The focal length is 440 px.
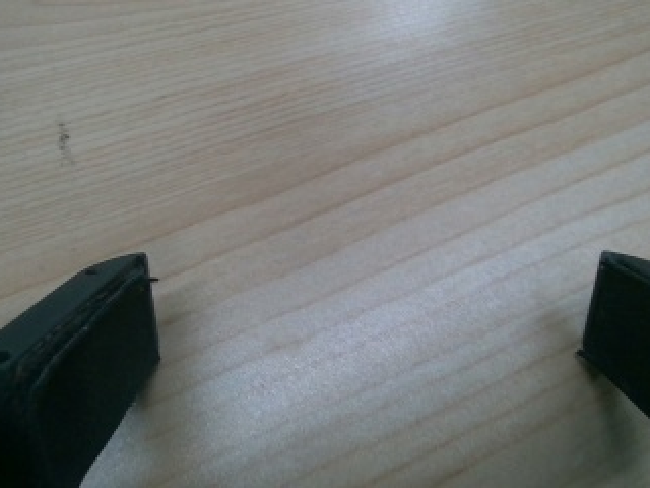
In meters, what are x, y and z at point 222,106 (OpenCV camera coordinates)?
(-0.029, -0.039, 0.126)

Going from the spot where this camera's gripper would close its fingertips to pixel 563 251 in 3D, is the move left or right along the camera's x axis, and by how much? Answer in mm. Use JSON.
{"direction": "right", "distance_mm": 48}

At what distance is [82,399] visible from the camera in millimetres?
63

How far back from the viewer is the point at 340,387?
9.2cm

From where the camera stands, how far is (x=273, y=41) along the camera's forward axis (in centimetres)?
13.8

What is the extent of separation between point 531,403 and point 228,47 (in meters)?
0.127

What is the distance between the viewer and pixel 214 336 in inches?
3.83

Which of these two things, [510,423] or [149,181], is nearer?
[510,423]

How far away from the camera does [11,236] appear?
10.9 cm

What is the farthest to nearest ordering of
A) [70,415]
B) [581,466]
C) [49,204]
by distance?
[49,204] → [581,466] → [70,415]

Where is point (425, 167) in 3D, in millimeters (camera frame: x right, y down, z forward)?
(26, -20, 116)

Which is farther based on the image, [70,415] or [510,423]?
[510,423]

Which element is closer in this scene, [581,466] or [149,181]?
[581,466]

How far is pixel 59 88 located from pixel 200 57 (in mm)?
42

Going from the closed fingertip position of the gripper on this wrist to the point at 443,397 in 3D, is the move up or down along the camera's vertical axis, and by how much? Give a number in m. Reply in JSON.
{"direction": "down", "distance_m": 0.024}

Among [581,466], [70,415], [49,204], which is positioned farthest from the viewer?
[49,204]

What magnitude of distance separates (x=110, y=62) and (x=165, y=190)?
53 mm

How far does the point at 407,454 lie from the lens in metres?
0.087

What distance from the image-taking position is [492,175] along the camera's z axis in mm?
115

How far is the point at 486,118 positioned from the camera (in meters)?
0.123

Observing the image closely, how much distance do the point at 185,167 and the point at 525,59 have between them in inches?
4.15

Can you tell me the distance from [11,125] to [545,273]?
0.149 m

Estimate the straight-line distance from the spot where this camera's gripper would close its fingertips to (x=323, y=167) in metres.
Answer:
0.029

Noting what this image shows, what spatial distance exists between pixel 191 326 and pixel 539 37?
0.438ft

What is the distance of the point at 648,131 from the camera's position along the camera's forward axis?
121 mm

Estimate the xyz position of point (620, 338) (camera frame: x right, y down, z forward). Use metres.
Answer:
(0.052, 0.017, 0.077)

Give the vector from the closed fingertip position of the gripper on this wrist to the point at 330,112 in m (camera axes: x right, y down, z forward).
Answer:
(-0.008, -0.045, 0.012)
